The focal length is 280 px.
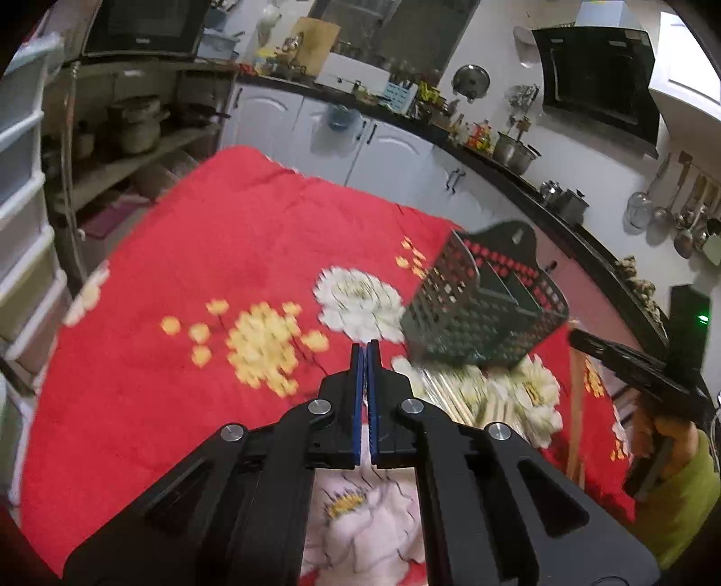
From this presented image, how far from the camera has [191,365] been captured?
0.18m

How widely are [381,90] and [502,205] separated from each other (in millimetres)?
1447

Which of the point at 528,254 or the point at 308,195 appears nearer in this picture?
the point at 528,254

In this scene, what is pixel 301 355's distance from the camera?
9.07 inches

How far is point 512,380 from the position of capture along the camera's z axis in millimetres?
308

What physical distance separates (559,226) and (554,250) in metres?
0.07

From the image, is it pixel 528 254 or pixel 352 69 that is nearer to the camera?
pixel 528 254

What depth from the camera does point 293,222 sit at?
0.38 m

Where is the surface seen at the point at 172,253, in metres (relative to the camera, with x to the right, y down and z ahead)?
(-0.201, -0.037, 0.247)

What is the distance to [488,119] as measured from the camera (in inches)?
70.20

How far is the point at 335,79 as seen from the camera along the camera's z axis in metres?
1.61

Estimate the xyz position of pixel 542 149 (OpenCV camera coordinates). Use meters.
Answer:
(1.131, -0.855, 1.294)

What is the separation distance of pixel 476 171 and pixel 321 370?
1145mm

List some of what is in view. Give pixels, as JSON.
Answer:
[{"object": "black range hood", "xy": [600, 76]}]

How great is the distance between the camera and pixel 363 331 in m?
0.28

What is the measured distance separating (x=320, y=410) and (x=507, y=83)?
2573mm

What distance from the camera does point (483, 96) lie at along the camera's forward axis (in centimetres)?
167.9

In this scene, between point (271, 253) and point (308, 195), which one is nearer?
point (271, 253)
